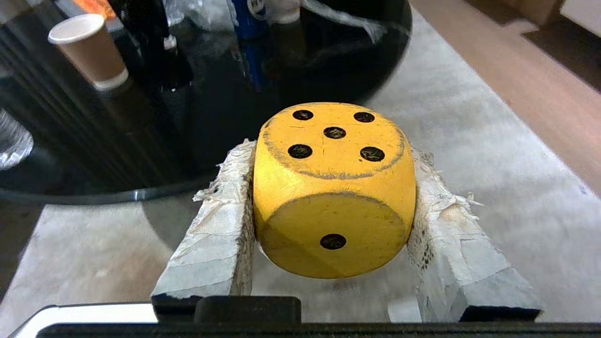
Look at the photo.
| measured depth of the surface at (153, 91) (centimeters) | 49.6 |
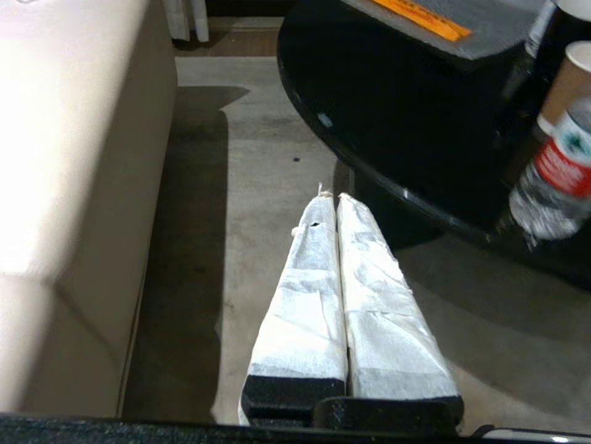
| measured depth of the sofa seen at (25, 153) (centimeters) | 45.4 |
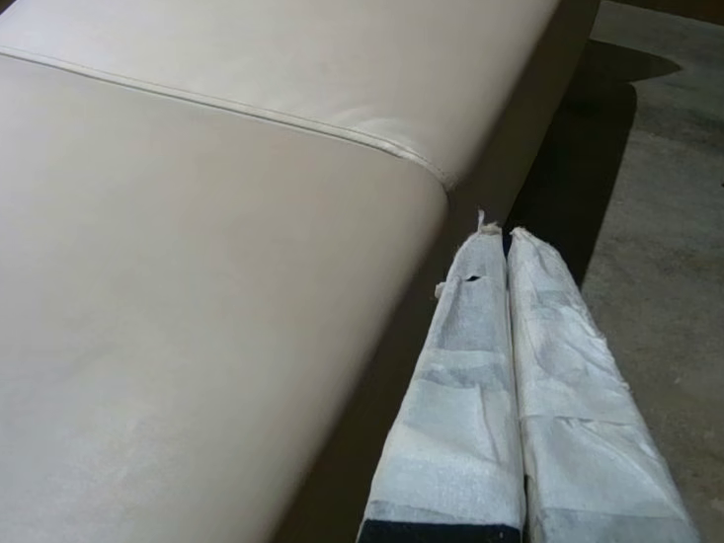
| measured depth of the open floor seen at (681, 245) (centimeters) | 97.2 |
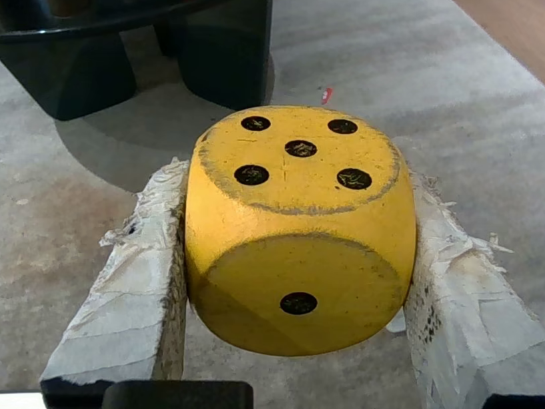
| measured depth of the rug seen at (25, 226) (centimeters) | 90.7 |
